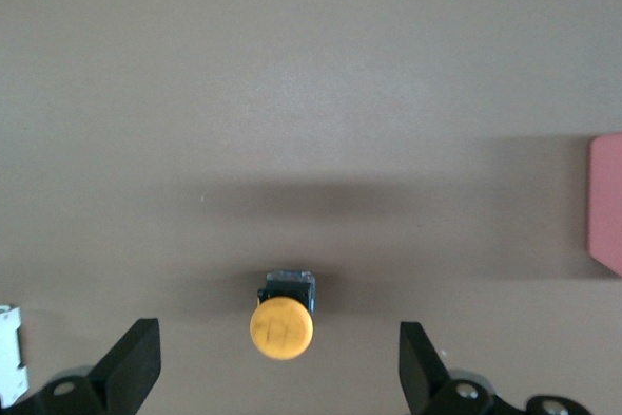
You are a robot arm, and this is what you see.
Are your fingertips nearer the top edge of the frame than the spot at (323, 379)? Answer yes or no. Yes.
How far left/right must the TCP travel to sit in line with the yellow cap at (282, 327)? 0.6 cm to the left, more or less.
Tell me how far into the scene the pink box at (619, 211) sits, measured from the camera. I'd estimate 27.3 cm.
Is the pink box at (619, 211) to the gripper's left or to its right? Looks like right.
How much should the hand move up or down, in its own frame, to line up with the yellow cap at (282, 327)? Move the gripper 3.9 cm down.
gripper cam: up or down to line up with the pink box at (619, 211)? Looks like up.
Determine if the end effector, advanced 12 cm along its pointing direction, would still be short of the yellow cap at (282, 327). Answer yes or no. no
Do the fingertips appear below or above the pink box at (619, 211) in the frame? In the frame, the fingertips are below the pink box at (619, 211).
